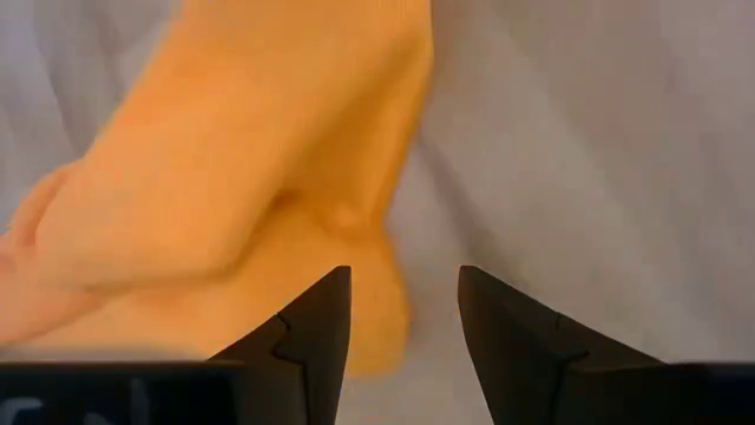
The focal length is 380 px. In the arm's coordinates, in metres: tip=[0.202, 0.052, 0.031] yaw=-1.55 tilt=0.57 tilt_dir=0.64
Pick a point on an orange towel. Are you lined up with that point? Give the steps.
Orange towel: pixel (221, 198)
Spot straight below the gripper: (443, 270)
Gap right in the image ≈ -0.086 m
Gap up in the image ≈ 0.029 m
Image right, in the arm's axes = (cos(yaw), sin(yaw)) = (cos(-1.55), sin(-1.55)) = (0.021, -1.000)
Image up, in the arm's axes = (-sin(yaw), cos(yaw)) = (1.000, 0.021)
Move = gap right · image right + gap up · image up = -0.086 · (0.021, -1.000) + 0.029 · (1.000, 0.021) = (0.027, 0.087) m
New position = tip + move = (0.202, 0.052) + (0.027, 0.087) = (0.229, 0.139) m
Length of the move = √(0.027² + 0.087²) = 0.091 m
Lined up (within 0.02 m)? 0.091 ≥ 0.02, so no
